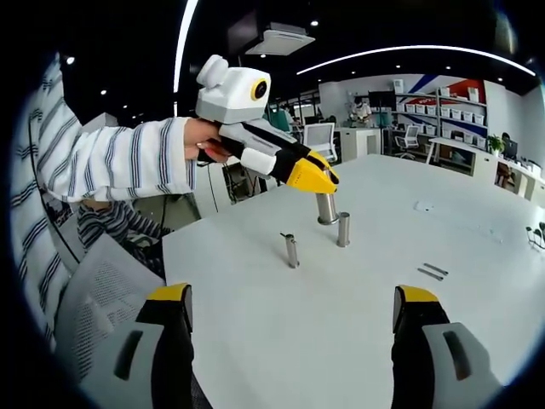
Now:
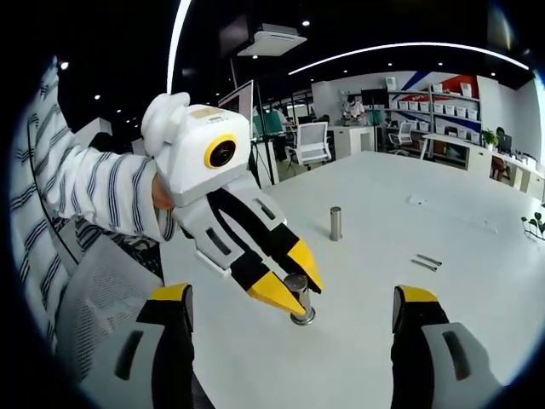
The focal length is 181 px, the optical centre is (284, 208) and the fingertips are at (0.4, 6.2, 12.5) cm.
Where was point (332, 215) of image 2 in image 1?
[340, 220]
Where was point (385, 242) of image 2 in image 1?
[392, 249]
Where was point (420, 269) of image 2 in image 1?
[427, 278]
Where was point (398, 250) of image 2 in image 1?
[404, 257]
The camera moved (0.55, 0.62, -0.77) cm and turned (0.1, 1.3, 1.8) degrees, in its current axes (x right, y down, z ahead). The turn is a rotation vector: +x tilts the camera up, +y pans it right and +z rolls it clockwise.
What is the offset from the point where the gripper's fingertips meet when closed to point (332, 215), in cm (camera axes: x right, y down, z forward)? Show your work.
Same point in image 1: (340, 220)
Lens distortion: small
Corrected for the turn = (340, 220) rotated by (-0.1, -1.3, -1.8) degrees = (336, 219)
Shift in x = 336 − 332 = 4 px, too small to triangulate
Depth ≈ 31.2 cm
Right of the camera ≈ 8.5 cm
Down from the camera ≈ 1.2 cm
From the fingertips = (right, down, depth) − fingertips = (8.5, 1.2, 31.2) − (0.4, 6.2, 12.5) = (8.1, -5.0, 18.7) cm
Would closing now pinch that exact spot? no
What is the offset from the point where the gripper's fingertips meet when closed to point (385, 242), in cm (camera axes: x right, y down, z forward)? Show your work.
Same point in image 1: (392, 249)
Lens distortion: too large to triangulate
Depth ≈ 29.9 cm
Right of the camera ≈ 18.9 cm
Down from the camera ≈ 6.4 cm
From the fingertips = (right, down, depth) − fingertips = (18.9, 6.4, 29.9) − (0.4, 6.2, 12.5) = (18.5, 0.2, 17.4) cm
Would closing now pinch that exact spot? no
